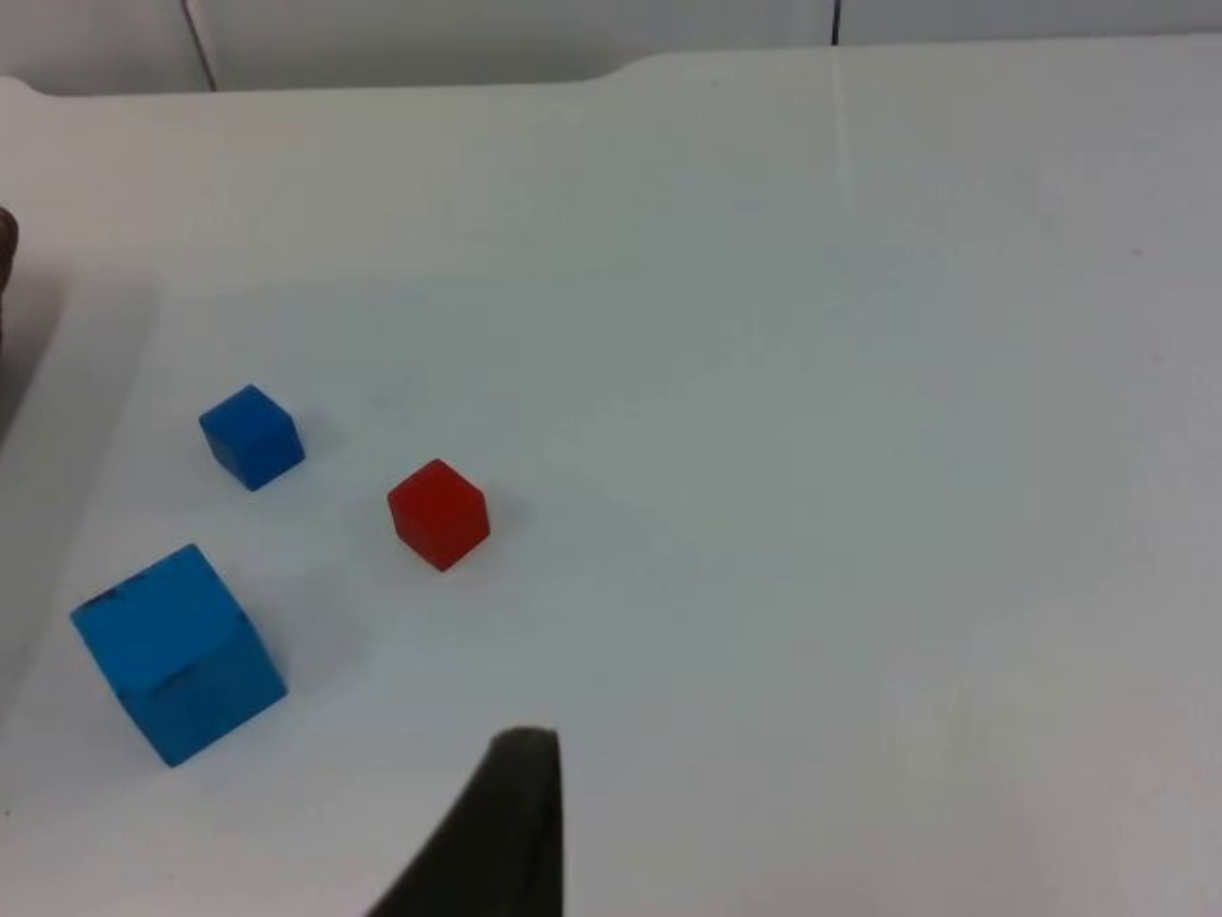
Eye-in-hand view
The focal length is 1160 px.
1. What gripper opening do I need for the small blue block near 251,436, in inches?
1.5
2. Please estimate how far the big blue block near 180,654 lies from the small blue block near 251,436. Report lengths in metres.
0.123
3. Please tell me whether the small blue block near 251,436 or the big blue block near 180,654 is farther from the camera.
small blue block
